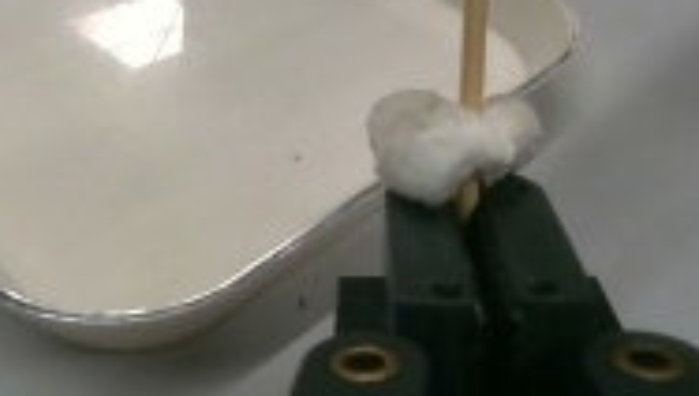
Prompt: How far from the camera would you say the point at [125, 99] is? Answer in centimeters. Answer in a sentence.
Response: The point at [125, 99] has a depth from the camera of 17.8 centimetres.

Prompt: How far from the camera would you say the point at [203, 173] is? Answer in centimeters. Answer in a sentence.
Response: The point at [203, 173] has a depth from the camera of 16.4 centimetres.

Prompt: How far from the camera would you say the point at [551, 91] is? Answer in centimeters. Answer in a sentence.
Response: The point at [551, 91] has a depth from the camera of 20.1 centimetres.

Prompt: How far from the camera would you say the point at [237, 173] is? Answer in centimeters. Answer in a sentence.
Response: The point at [237, 173] has a depth from the camera of 16.5 centimetres.

